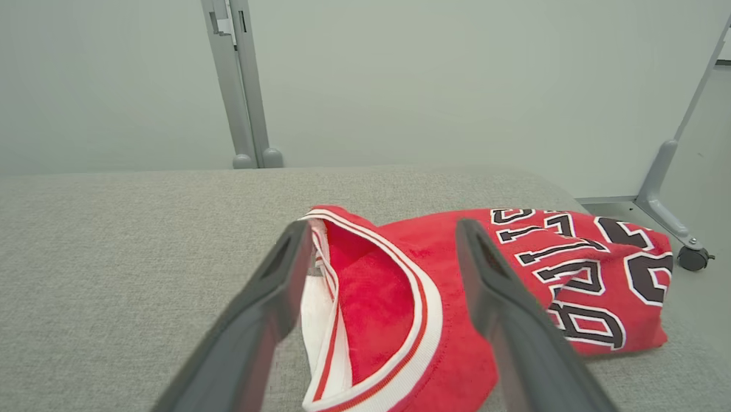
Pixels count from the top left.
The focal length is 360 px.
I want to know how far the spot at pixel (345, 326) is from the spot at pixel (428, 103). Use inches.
22.7
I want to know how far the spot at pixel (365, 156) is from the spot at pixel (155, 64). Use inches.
16.4
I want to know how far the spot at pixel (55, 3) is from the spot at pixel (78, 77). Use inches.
4.7
